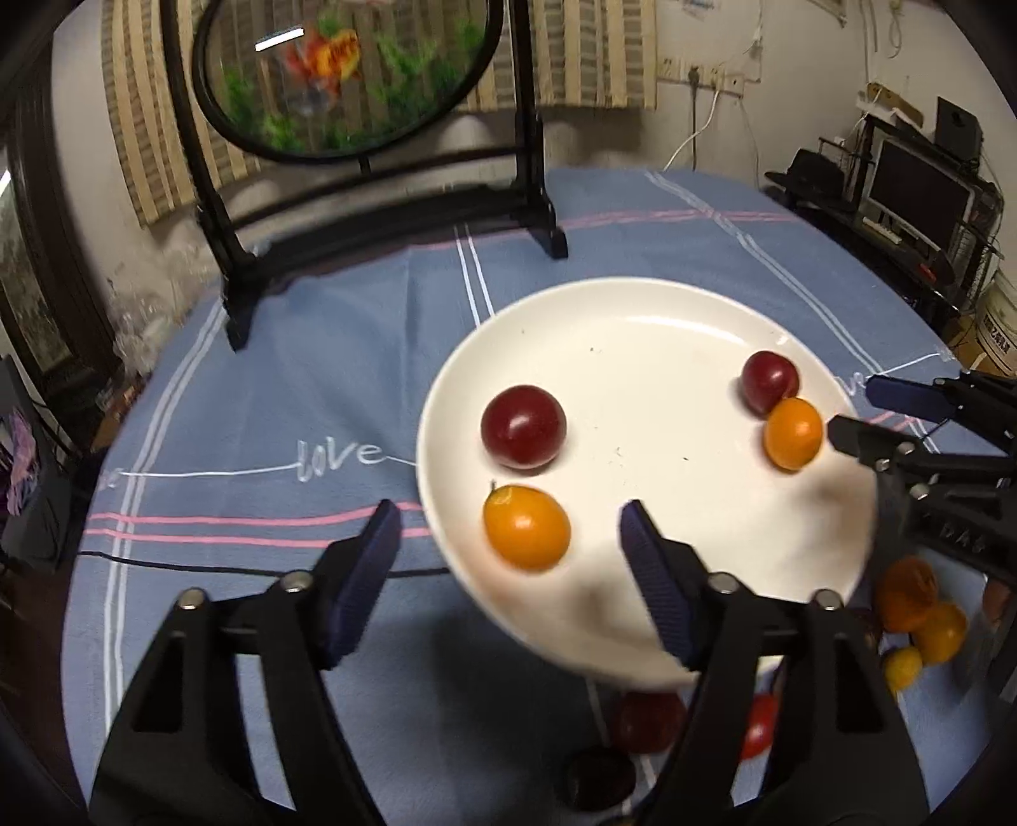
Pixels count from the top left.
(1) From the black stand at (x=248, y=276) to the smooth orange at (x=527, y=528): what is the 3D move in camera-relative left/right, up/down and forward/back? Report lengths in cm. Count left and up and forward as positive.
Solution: -28.9, -18.7, -19.0
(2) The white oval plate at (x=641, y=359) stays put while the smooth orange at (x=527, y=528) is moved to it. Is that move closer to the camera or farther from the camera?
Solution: farther
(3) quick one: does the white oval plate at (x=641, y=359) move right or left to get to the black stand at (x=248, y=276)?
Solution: left
